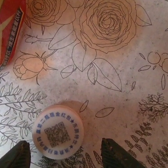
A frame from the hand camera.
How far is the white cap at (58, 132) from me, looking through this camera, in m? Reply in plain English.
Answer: The white cap at (58, 132) lies at roughly 0.096 m from the camera.
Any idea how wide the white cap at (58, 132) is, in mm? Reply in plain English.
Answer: To fit around the white cap at (58, 132), the fingers should spread 30 mm.
